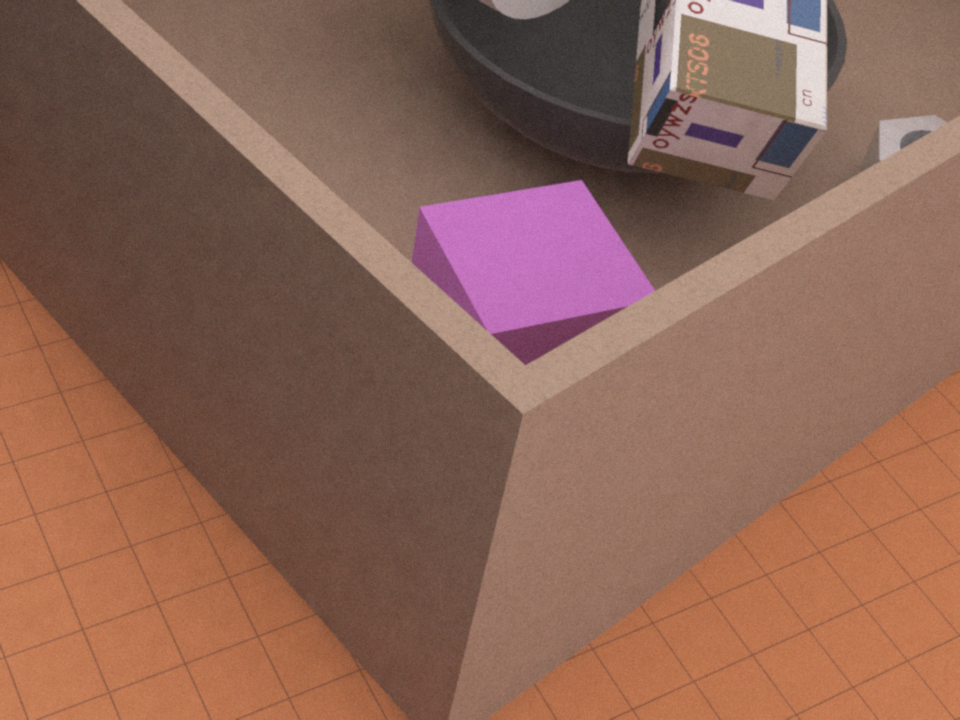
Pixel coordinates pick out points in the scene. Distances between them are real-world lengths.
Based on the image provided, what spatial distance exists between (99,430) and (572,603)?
0.139 m

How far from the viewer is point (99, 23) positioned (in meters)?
0.302

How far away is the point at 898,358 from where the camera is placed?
38.6cm

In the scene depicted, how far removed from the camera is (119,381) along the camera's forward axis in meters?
0.386

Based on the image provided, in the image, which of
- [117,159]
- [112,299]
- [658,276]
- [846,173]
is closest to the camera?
[117,159]

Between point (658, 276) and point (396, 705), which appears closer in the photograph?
point (396, 705)

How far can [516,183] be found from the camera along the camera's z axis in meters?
0.469

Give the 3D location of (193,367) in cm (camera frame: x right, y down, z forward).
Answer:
(-6.9, 0.2, 34.3)

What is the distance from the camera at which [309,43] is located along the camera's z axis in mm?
506

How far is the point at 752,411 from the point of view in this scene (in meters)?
0.328

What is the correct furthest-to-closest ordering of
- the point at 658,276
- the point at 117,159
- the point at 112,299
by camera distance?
the point at 658,276 → the point at 112,299 → the point at 117,159

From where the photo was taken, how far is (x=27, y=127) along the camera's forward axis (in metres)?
0.358

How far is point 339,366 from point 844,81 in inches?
12.54

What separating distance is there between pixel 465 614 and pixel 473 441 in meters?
0.048

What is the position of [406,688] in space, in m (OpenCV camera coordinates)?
(-0.017, 0.075, 0.328)

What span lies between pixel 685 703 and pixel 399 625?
0.260 feet

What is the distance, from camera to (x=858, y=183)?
0.300 meters

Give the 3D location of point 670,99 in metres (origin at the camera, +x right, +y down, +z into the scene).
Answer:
(0.052, -0.071, 0.388)

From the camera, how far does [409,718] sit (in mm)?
334

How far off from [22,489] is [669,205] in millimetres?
225

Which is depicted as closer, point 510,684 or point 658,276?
point 510,684

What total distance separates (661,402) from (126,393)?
166 mm

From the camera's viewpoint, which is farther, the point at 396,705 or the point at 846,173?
the point at 846,173
